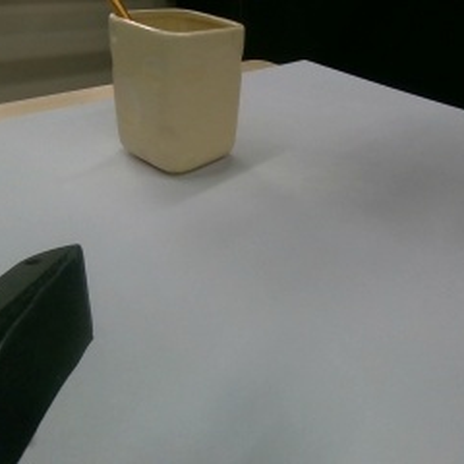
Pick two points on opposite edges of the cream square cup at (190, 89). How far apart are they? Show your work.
True size ≈ 9.9 cm
Edge pixels: (115, 94), (241, 86)
Size in the image = √((241 - 115)² + (94 - 86)²) = 126 px
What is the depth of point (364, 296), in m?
0.25
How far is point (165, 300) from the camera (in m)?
0.23
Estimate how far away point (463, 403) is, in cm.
19.8
